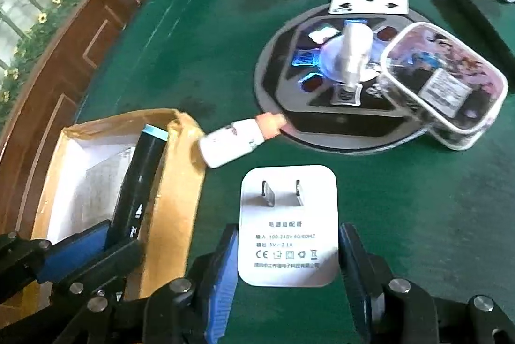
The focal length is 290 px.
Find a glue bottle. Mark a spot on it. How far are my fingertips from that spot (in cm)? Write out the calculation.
Where the fingertips would meet: pixel (292, 234), depth ≈ 12.9 cm
Glue bottle: pixel (242, 137), depth ≈ 21.9 cm
Forward = object depth - fingertip depth = 21.9 - 12.9 = 9.0 cm
Right of the fingertips ≈ -3.8 cm
Down from the fingertips ≈ -5.0 cm
Straight-line distance = sqrt(forward^2 + right^2 + down^2) = sqrt(9.0^2 + (-3.8)^2 + (-5.0)^2) = 11.0 cm
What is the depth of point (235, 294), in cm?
19.0
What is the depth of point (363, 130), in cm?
21.7
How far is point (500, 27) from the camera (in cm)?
22.0
